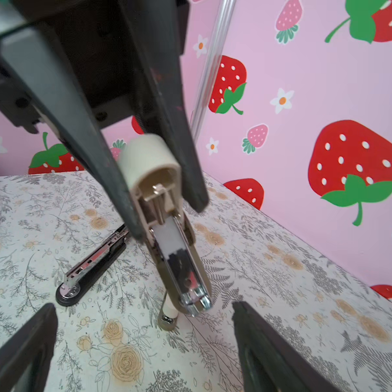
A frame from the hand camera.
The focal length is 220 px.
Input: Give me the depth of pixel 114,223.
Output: 46.4 centimeters
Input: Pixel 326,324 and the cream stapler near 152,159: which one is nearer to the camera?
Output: The cream stapler near 152,159
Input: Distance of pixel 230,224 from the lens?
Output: 61.1 centimeters
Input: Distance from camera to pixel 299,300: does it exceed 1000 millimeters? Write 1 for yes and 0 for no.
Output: 0
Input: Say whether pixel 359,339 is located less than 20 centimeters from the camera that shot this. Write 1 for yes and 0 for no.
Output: 0
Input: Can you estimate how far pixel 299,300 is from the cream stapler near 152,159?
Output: 47.0 centimeters
